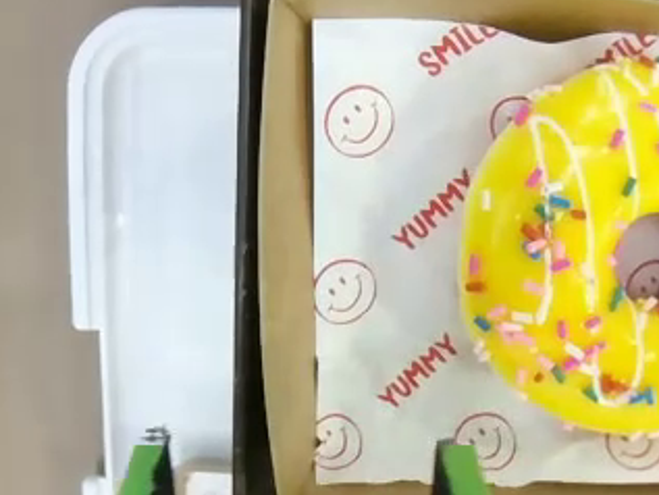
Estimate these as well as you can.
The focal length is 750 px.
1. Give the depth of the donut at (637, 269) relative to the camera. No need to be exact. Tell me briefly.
Around 159mm.
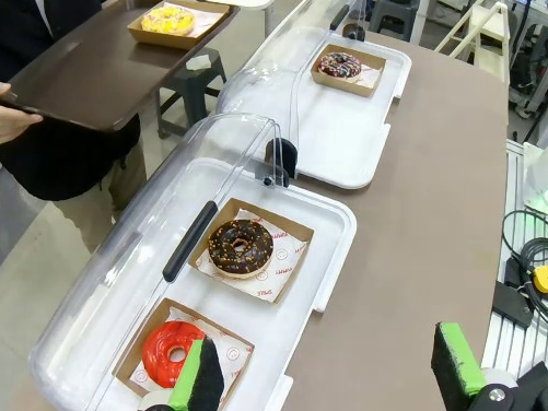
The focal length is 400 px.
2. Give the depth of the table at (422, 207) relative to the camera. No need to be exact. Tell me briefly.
Around 646mm.
